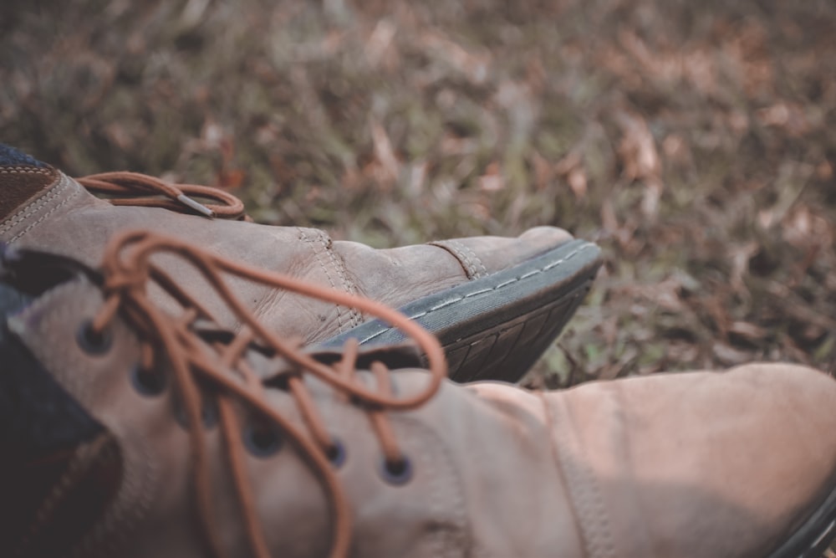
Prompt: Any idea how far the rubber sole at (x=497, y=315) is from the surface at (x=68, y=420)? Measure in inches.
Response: Roughly 6.6in.

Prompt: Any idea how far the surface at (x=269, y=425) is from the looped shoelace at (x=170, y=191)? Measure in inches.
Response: Roughly 4.8in.

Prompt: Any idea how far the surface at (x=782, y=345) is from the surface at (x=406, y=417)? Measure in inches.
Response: Roughly 9.3in.

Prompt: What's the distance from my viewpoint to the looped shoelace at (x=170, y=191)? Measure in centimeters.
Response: Roughly 37.0cm.

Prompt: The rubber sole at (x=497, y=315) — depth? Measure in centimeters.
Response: Roughly 37.3cm.

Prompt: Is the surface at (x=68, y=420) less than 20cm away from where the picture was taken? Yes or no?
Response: No.

